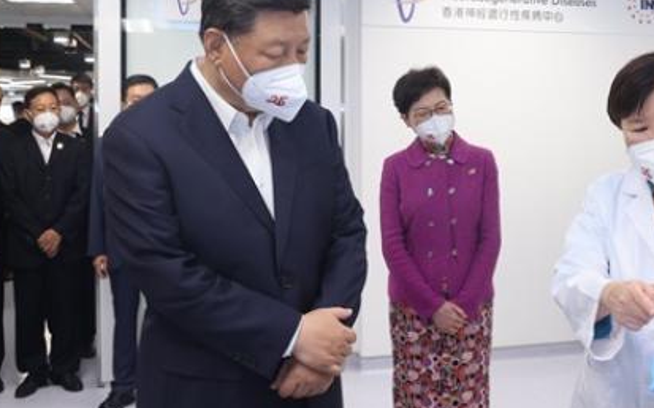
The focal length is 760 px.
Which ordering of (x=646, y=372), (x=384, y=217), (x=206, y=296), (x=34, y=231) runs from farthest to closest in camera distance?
1. (x=34, y=231)
2. (x=384, y=217)
3. (x=646, y=372)
4. (x=206, y=296)

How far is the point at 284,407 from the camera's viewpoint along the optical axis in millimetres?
1535

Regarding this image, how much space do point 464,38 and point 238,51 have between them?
3949 millimetres

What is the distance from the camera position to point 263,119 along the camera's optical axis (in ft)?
5.42

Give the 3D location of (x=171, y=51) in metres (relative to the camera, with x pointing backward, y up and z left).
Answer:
(-4.89, 0.98, 1.00)

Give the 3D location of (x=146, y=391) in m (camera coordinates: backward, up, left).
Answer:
(-1.54, -0.38, 0.37)

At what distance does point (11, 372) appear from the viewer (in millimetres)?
4853

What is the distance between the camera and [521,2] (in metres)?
5.32

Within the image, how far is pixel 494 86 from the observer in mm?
5281

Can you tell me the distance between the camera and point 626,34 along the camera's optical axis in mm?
5514

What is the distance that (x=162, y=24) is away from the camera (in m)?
4.86

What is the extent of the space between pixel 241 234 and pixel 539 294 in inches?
167

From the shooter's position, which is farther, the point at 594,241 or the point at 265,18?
the point at 594,241

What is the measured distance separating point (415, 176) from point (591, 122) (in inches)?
121

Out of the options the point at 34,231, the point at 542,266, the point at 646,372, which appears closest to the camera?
the point at 646,372

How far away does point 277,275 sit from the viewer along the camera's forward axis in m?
1.52

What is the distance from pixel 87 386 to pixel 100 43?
2.13m

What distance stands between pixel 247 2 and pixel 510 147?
13.4ft

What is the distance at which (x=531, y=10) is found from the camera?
5.33 metres

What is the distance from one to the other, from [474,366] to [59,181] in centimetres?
280

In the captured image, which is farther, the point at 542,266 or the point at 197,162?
the point at 542,266

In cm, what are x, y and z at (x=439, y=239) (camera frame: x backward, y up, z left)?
(-281, -13, -41)

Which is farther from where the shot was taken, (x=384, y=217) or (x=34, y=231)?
(x=34, y=231)
